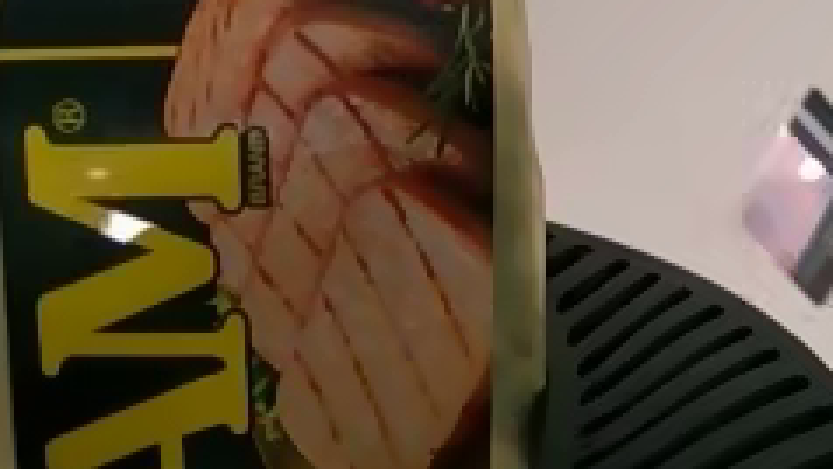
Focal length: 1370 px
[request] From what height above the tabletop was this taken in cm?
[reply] 28.8 cm
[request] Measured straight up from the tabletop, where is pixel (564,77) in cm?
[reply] 0.0 cm
